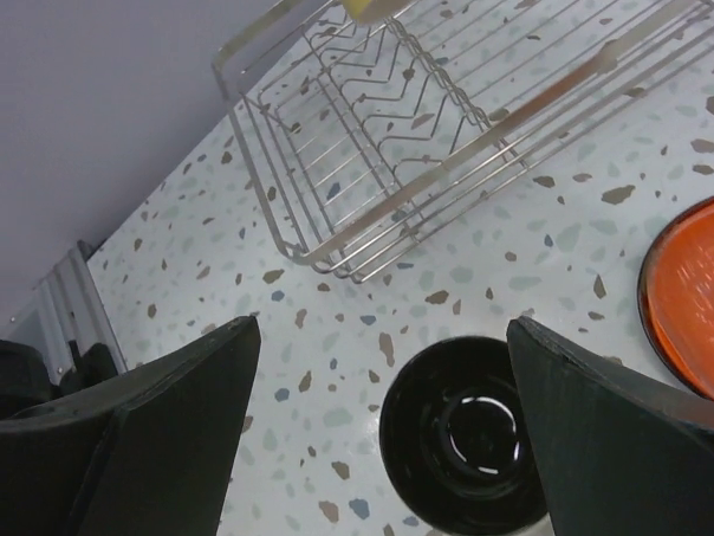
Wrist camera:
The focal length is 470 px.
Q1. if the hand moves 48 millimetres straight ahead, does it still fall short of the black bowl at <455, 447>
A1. No

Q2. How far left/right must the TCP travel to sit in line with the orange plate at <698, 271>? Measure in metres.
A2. Right 0.203 metres

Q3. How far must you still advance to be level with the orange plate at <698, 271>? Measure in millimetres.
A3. 109 millimetres

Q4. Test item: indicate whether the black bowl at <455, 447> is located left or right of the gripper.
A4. Right

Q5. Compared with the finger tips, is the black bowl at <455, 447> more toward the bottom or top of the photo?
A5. Bottom

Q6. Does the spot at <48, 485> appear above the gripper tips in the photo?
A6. No

